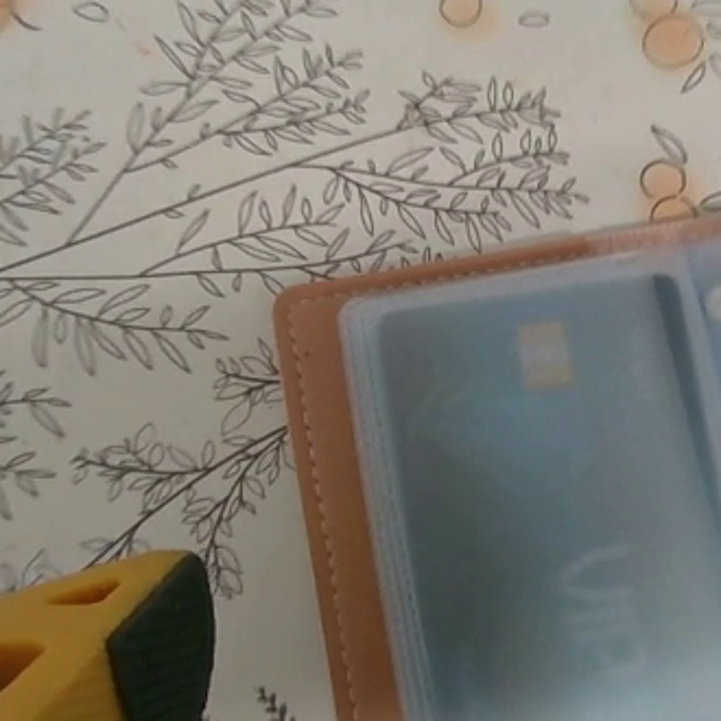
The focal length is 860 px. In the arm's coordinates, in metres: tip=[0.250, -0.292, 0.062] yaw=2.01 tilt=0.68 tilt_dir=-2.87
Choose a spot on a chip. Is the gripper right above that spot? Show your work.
Chip: at (545, 355)
Going straight down, the gripper lands at: (447, 551)
Gap right in the picture ~ 0.017 m
Gap up in the picture ~ 0.032 m
Picture right, in the arm's axes = (cos(yaw), sin(yaw)) = (cos(2.01), sin(2.01)) = (-0.425, 0.905)
Picture up, in the arm's axes = (-sin(yaw), cos(yaw)) = (-0.905, -0.425)
Move = gap right * picture right + gap up * picture up = 0.017 * (-0.425, 0.905) + 0.032 * (-0.905, -0.425) = (-0.036, 0.002) m
Target = tip + move = (0.250, -0.292) + (-0.036, 0.002) = (0.214, -0.290) m
Distance to move = sqrt((-0.036)**2 + 0.002**2) = 0.036 m
Lined up (within 0.02 m)? 0.036 >= 0.02, so no
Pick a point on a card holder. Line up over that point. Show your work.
Card holder: at (717, 400)
Going straight down, the gripper lands at: (447, 551)
Gap right in the picture ~ 0.049 m
Gap up in the picture ~ 0.024 m
Picture right, in the arm's axes = (cos(yaw), sin(yaw)) = (cos(2.01), sin(2.01)) = (-0.425, 0.905)
Picture up, in the arm's axes = (-sin(yaw), cos(yaw)) = (-0.905, -0.425)
Move = gap right * picture right + gap up * picture up = 0.049 * (-0.425, 0.905) + 0.024 * (-0.905, -0.425) = (-0.043, 0.034) m
Target = tip + move = (0.250, -0.292) + (-0.043, 0.034) = (0.207, -0.258) m
Distance to move = sqrt((-0.043)**2 + 0.034**2) = 0.055 m
Lined up before the move (within 0.02 m)? 0.055 >= 0.02, so no
